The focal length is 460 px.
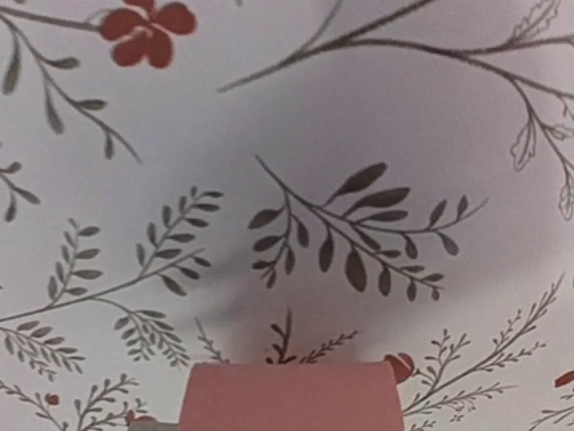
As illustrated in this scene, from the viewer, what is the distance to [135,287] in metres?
0.109

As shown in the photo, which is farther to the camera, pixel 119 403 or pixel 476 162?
pixel 119 403

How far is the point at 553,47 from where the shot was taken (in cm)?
8.2

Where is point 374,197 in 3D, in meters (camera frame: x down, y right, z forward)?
(-0.004, 0.019, 0.098)

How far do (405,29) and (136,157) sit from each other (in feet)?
0.204

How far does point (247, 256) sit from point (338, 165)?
30 millimetres

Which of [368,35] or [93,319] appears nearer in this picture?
[368,35]

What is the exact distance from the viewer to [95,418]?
13.1cm

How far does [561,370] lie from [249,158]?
0.113 metres

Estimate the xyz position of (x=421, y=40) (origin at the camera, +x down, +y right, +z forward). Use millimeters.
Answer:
(-35, 27, 84)

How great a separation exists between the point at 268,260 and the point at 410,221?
3.4 cm

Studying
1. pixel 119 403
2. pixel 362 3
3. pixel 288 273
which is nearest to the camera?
pixel 362 3

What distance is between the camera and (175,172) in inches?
3.81

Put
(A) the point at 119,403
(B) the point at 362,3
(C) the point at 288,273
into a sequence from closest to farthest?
(B) the point at 362,3, (C) the point at 288,273, (A) the point at 119,403

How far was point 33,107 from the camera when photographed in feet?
0.298

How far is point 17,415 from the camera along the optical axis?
0.135 m

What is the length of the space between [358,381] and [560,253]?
6.2 centimetres

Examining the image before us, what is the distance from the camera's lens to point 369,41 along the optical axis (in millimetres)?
84

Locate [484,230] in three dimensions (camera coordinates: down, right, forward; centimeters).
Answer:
(0.3, 4.6, 10.0)

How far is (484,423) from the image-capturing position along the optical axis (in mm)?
127

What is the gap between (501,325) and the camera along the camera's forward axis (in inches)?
4.36

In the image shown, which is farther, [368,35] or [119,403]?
[119,403]
